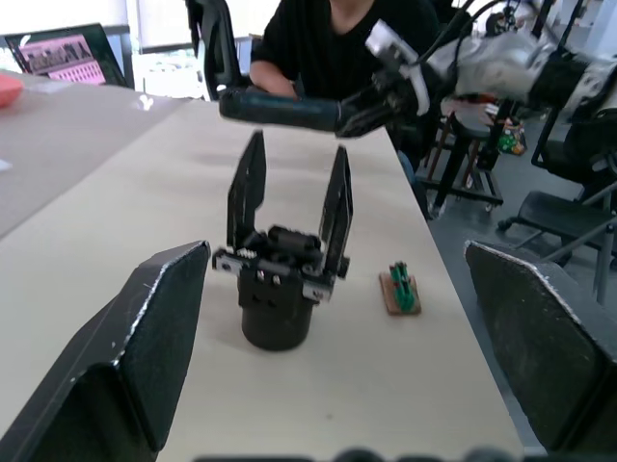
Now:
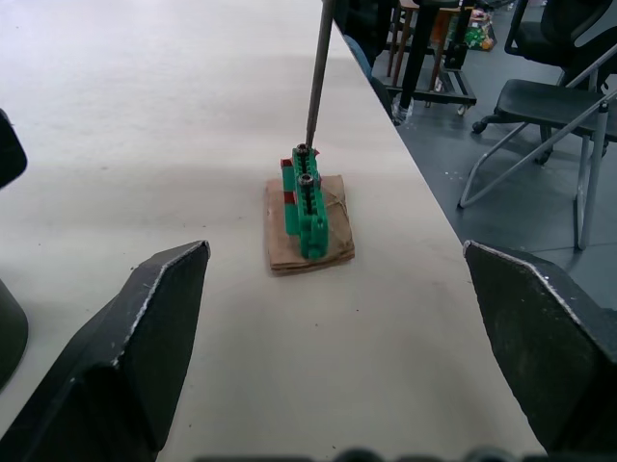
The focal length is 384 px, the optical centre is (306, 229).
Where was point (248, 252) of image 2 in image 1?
[378, 306]
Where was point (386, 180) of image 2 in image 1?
[435, 281]
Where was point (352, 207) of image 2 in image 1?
[420, 292]
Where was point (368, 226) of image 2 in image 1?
[427, 302]
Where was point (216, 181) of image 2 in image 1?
[357, 271]
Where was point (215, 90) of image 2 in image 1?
hidden
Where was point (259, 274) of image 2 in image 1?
[385, 315]
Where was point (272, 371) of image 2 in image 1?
[395, 348]
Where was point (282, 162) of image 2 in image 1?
[391, 268]
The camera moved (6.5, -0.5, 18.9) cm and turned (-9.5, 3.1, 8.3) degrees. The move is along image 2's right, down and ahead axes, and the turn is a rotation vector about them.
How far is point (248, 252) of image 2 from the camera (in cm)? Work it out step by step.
In image 1: (378, 306)
Lens distortion: small
Without the rotation = (378, 306) rotated by (9.5, -3.1, -8.3) degrees = (361, 232)
Shift in x = 361 - 248 = 113 px
Pixels from centre = 361 - 306 = 55 px
Depth = (focal length · move right - pixels from centre · move ahead) / shift = (384 · 6.5 - 55 · 18.9) / 113 = (2496 - 1039.5) / 113 = 1456.5 / 113 = 12.9 cm
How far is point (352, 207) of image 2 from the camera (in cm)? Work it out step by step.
In image 1: (420, 292)
Lens distortion: small
Without the rotation = (420, 292) rotated by (9.5, -3.1, -8.3) degrees = (400, 212)
Shift in x = 400 - 352 = 48 px
Pixels from centre = 400 - 306 = 94 px
Depth = (focal length · move right - pixels from centre · move ahead) / shift = (384 · 6.5 - 94 · 18.9) / 48 = (2496 - 1776.6) / 48 = 719.4 / 48 = 15.0 cm
